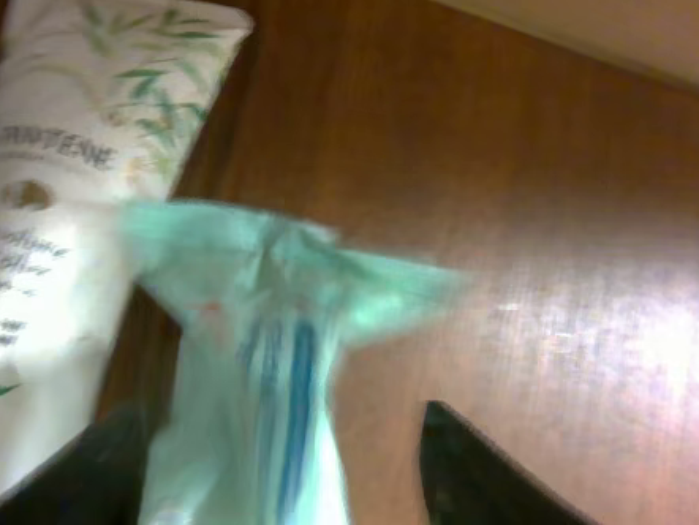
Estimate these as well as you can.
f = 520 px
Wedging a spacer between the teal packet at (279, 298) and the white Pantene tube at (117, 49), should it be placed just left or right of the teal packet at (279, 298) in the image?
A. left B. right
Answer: A. left
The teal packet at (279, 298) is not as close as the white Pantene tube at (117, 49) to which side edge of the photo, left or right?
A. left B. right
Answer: A. left
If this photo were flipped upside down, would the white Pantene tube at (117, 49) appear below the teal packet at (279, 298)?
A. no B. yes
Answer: B. yes
